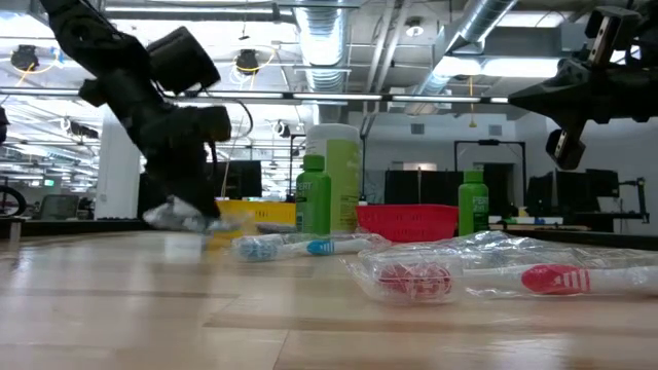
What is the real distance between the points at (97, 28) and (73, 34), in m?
0.03
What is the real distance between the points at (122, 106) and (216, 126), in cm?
10.3
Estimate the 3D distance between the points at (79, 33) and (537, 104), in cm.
53.0
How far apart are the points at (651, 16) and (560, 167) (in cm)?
19.3
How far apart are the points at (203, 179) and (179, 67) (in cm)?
13.7
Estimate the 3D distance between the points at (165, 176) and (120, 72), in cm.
13.6
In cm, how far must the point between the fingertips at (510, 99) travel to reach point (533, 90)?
2.5
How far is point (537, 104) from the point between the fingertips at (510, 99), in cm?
2.9
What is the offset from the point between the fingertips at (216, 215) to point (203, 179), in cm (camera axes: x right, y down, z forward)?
-1.3, -4.3, -0.9
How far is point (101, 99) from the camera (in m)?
0.41
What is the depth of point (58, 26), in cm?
37.8
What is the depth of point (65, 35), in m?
0.37
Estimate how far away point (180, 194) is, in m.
0.39
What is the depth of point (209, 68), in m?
0.42
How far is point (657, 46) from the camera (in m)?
0.38
